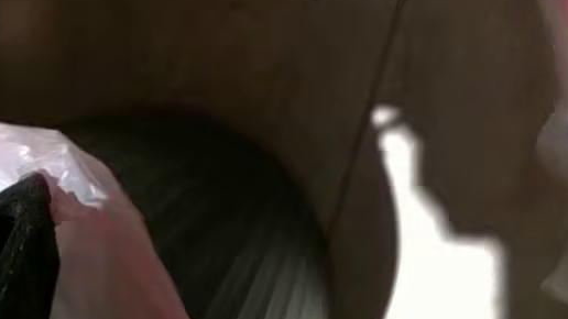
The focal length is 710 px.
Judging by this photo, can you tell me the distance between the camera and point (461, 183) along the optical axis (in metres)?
0.375

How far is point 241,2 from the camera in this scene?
38.2 centimetres

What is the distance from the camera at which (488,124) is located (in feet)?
1.202

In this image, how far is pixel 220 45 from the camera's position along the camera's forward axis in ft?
1.278

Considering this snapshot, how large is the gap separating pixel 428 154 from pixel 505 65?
5.8 centimetres

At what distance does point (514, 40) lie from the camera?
1.166 ft

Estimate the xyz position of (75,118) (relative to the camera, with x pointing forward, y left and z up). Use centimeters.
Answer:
(41.9, 12.4, 2.4)

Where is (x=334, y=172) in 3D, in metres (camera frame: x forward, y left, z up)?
(0.390, -0.027, -0.008)

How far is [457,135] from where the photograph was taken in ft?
1.217

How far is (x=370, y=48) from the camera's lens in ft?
1.220

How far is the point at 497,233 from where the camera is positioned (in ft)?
1.237

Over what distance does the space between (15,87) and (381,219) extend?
22.9 cm

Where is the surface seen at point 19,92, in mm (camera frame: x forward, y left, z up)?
(424, 158, 39)

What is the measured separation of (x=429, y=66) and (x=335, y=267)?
0.123m

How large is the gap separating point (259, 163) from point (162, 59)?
0.081 metres

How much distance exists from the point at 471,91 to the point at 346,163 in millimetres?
75

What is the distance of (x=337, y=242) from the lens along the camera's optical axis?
39.8 centimetres

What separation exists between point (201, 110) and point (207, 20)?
4.9 centimetres
